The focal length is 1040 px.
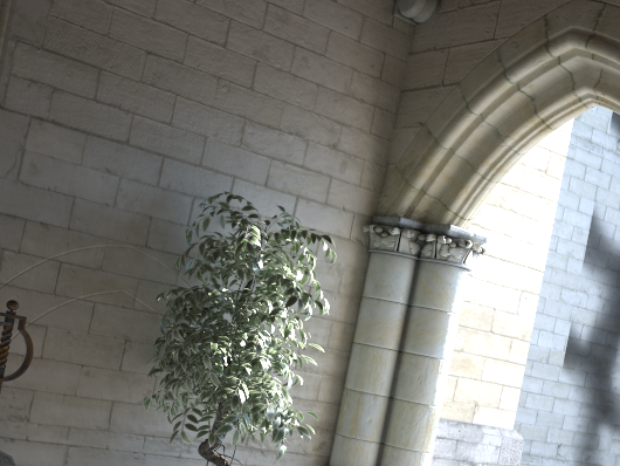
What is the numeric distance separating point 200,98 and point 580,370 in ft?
10.1

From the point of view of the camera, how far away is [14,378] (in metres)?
3.80

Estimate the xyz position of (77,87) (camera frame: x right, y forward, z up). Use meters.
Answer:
(-0.95, 4.29, 0.59)

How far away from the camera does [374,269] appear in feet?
16.8

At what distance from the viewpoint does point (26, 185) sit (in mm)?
4160

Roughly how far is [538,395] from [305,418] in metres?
4.43

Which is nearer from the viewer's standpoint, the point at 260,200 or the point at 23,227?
the point at 23,227

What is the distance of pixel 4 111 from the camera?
13.5ft

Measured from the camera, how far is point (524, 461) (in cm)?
887

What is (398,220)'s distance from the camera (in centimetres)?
507

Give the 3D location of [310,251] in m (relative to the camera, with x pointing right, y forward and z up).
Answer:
(0.00, 4.58, -0.08)

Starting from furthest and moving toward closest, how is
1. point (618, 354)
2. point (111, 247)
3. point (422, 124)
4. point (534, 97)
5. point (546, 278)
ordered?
point (546, 278) → point (618, 354) → point (422, 124) → point (534, 97) → point (111, 247)

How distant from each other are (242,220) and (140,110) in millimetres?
633

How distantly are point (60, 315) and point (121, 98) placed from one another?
94 cm

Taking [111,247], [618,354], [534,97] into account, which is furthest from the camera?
[618,354]

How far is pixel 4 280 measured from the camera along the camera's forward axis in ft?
13.5

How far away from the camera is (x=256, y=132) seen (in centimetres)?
482

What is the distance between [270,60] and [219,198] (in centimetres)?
73

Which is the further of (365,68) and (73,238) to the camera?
(365,68)

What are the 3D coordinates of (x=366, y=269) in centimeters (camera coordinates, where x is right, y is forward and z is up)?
(28, 523, -19)

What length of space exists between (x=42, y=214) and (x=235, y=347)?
952 millimetres

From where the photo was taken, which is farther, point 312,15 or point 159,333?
point 312,15

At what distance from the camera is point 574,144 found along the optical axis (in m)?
9.09
